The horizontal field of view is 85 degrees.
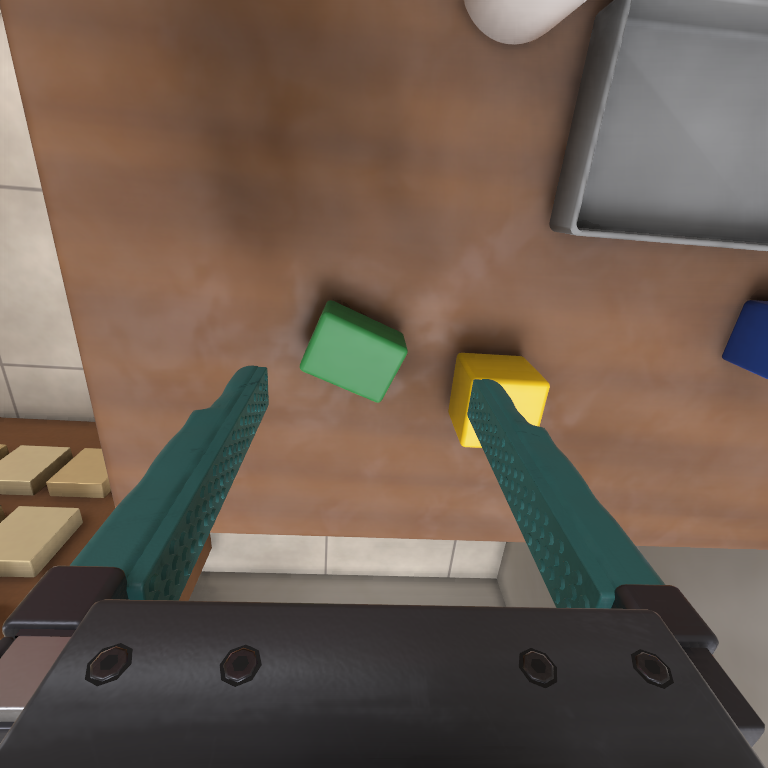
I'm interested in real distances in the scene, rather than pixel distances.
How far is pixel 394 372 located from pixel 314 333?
5.0 cm

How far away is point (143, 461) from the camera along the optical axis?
29.2 centimetres

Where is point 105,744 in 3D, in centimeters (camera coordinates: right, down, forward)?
(-2.8, 3.7, 4.2)

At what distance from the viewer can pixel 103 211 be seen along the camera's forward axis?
8.94 inches

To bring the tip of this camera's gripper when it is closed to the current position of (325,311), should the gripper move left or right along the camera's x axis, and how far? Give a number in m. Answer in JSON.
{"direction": "left", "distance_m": 0.026}

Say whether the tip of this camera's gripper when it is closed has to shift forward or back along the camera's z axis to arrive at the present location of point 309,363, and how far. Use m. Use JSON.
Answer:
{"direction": "forward", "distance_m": 0.064}

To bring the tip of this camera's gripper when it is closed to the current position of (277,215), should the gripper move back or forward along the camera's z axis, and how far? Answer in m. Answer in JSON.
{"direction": "forward", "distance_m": 0.063}

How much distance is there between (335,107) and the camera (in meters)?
0.212

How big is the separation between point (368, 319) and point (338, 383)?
0.043m

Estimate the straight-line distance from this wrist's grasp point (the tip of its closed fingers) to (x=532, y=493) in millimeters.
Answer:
79

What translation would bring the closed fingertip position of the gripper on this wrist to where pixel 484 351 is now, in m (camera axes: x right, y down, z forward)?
(0.070, -0.024, 0.101)

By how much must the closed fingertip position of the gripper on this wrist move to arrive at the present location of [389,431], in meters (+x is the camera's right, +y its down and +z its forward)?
(0.009, 0.030, 0.122)

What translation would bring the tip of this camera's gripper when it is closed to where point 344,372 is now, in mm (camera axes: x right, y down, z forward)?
(-17, -10, 67)

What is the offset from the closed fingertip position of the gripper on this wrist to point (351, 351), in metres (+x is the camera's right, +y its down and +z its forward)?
(-0.013, -0.021, 0.062)

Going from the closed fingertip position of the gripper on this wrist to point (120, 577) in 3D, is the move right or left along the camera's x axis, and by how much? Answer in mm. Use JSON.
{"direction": "left", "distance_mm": 39}

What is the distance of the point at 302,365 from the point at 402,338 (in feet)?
0.199

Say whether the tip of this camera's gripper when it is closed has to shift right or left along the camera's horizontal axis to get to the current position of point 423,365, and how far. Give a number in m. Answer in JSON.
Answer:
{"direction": "right", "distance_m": 0.031}

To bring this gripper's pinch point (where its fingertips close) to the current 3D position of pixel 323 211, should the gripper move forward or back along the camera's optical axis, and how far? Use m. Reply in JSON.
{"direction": "forward", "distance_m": 0.063}

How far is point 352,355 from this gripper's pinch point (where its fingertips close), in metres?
0.067

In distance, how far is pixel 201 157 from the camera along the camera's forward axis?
0.218 meters
